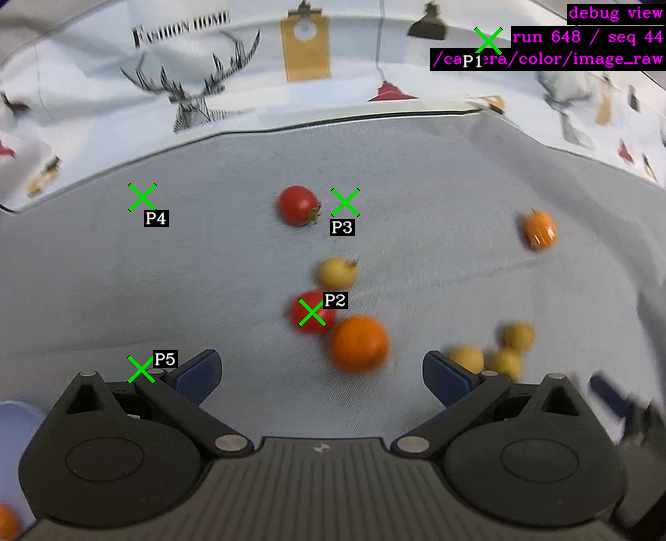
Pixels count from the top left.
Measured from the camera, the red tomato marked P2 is 19.9 cm away.
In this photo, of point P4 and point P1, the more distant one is point P1.
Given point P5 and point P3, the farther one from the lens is point P3.
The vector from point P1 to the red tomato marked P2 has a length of 44.6 cm.
